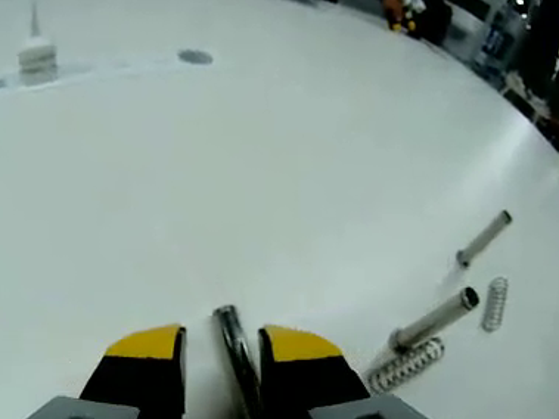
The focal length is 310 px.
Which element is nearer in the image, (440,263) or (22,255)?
(22,255)

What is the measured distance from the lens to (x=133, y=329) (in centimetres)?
12.2

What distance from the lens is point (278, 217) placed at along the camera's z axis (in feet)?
0.64

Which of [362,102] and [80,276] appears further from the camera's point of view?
[362,102]

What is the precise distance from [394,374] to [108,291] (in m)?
0.15

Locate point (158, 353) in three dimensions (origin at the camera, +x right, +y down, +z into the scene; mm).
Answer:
(-34, 45, 83)

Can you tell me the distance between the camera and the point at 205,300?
14.5 cm

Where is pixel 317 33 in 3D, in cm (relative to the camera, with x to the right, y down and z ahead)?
(9.2, -35.1, 56.3)

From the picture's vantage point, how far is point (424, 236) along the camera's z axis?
0.24 metres

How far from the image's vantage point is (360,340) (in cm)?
15.9

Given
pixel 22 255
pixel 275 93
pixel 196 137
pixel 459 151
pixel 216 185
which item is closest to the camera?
pixel 22 255

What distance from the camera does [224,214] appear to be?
0.18m

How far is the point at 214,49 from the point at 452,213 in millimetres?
326

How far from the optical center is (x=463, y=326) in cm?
18.8

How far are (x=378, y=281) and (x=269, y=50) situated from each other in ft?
1.12

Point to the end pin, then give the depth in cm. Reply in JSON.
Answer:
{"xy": [238, 374], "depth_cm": 11.9}

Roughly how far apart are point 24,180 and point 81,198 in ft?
0.14

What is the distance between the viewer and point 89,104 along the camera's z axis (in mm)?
206
